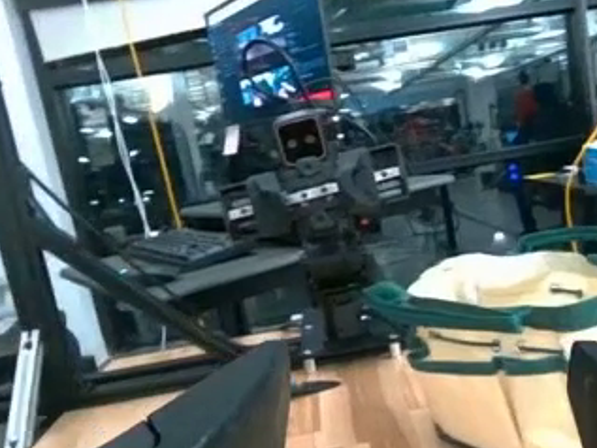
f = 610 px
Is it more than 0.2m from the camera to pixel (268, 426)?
Nope.
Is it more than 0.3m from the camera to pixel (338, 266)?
Yep.
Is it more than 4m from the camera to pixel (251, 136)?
Nope.
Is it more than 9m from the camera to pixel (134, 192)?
Nope.
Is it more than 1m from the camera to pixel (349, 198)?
Nope.
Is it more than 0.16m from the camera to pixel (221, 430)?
Nope.
